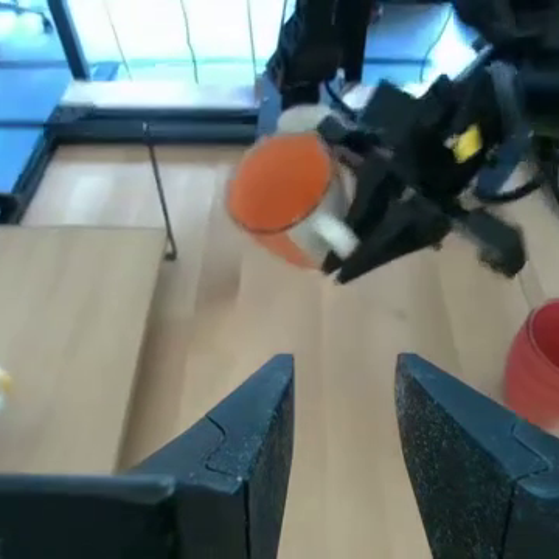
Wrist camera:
Query: The white handle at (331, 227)'s position minus the fingertip position, in camera axes x right, y down, z forward, units of cm: what is it?
Result: (1.5, -6.0, 24.8)
Query: Find the displacement vector from the gripper fingertips to the orange mug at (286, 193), in cm, with components along the camera axes, x right, y down, z forward.
Result: (-1.8, -8.5, 25.6)
